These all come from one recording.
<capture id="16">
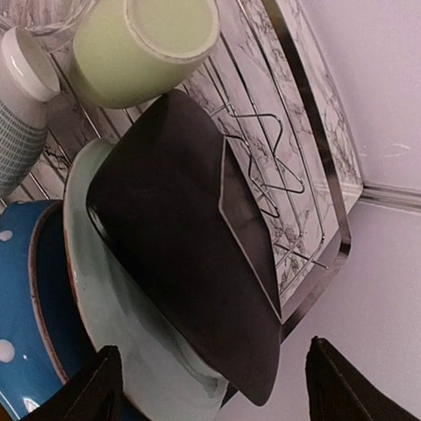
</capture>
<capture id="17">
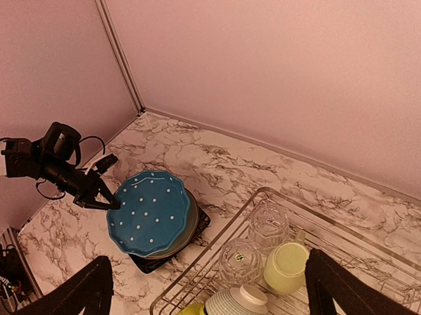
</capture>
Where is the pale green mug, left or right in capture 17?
right
